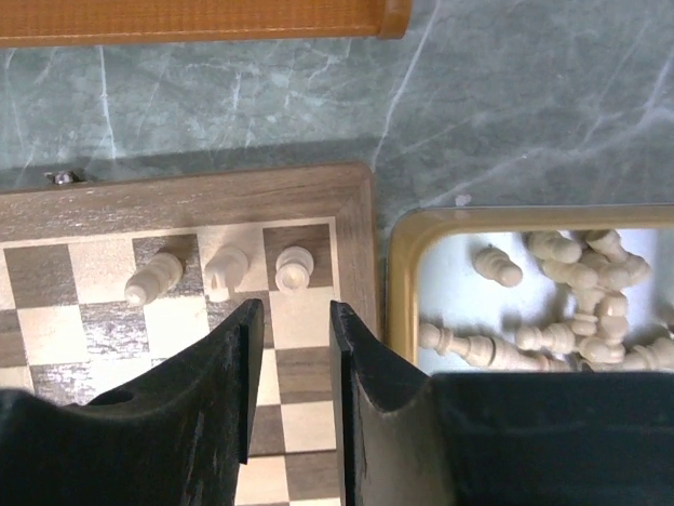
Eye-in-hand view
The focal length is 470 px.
Given the spot at column 150, row 463 and the spot at column 628, row 181, return the one closer to the camera.
[a] the spot at column 628, row 181
[b] the spot at column 150, row 463
[b]

How much distance separates the camera from the spot at column 538, row 60?
[a] 232mm
[b] 160mm
[a]

i need the depth for the spot at column 223, row 128
[a] 466mm
[b] 230mm
[b]

More than 350mm between the camera and the spot at column 660, row 64?
[a] Yes
[b] No
[b]

Figure out whether the spot at column 210, row 254 or the spot at column 174, row 467 is nearer the camera.
[a] the spot at column 174, row 467
[b] the spot at column 210, row 254
[a]

Length of the straight line joining the spot at column 538, row 60 and the spot at column 223, row 128?
[a] 158mm
[b] 305mm
[c] 42mm
[d] 82mm
[a]

